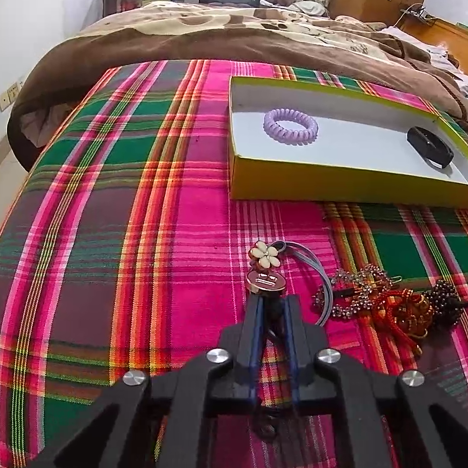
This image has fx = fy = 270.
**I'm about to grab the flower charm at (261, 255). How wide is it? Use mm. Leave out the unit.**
15

